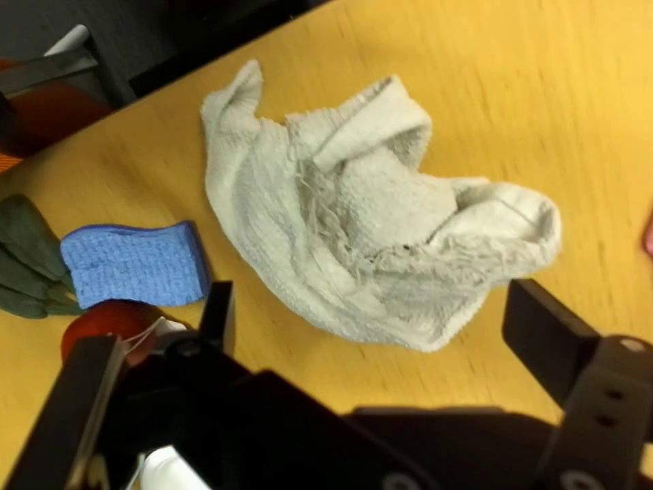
Question: How far away from the viewer does the spot at pixel column 558, row 64 sit (cm)?
Answer: Roughly 30.0 centimetres from the viewpoint.

Question: What's the z-distance of the spot at pixel column 436, row 430 from the camera (cm)?
Answer: Around 9.1 centimetres.

Question: For this image, determine the depth of the spot at pixel column 417, row 400. Measure in cm.
Answer: 44.3 centimetres from the camera.

Question: Which object, the spot at pixel column 89, row 442 or the spot at pixel column 551, row 78, has more distance to the camera?
Answer: The spot at pixel column 551, row 78 is more distant.

Question: Is the spot at pixel column 645, row 280 less than 20 centimetres from the camera? Reply YES or NO.
Answer: NO.

